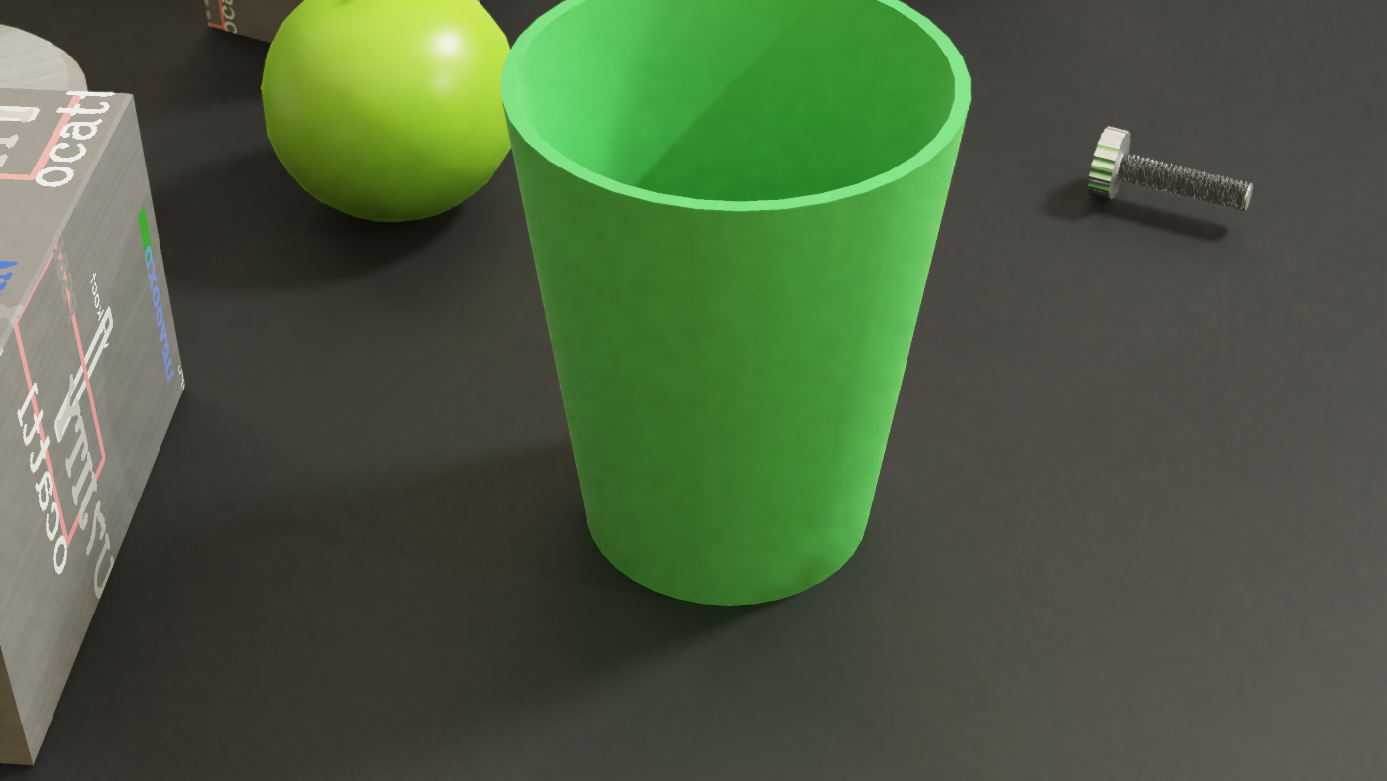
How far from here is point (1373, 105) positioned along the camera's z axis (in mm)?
639

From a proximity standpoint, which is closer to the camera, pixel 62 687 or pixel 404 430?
pixel 62 687

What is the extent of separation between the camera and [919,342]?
0.551 m

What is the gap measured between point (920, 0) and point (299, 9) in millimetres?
210

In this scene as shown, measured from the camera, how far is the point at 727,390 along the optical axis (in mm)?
430

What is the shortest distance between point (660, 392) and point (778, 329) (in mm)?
30

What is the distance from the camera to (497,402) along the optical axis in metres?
0.532

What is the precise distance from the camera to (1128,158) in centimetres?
59.3

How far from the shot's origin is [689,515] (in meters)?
0.459

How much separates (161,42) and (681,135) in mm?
243

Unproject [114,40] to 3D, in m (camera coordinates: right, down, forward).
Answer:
(-0.174, -0.105, 0.663)

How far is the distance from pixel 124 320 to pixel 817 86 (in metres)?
0.160

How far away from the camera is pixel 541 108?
17.74 inches

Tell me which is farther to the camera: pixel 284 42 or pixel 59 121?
pixel 284 42

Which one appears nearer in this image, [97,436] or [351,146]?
[97,436]

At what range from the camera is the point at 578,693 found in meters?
0.459

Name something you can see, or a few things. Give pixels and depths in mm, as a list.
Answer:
- cup (732, 305): 414 mm

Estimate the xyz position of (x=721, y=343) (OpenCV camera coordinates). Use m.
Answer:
(0.005, -0.009, 0.421)
